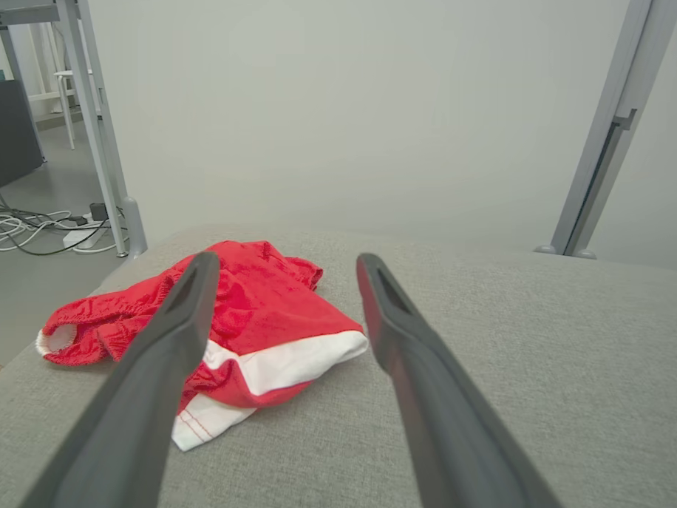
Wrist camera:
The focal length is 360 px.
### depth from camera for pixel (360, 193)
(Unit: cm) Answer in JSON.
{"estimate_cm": 76.0}

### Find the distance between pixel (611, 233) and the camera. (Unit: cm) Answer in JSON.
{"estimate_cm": 70.7}

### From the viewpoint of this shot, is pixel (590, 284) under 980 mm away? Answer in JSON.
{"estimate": true}

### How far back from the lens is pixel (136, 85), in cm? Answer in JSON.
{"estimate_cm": 72.9}

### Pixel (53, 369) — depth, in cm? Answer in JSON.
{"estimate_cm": 26.3}

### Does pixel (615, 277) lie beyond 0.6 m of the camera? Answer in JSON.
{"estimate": false}

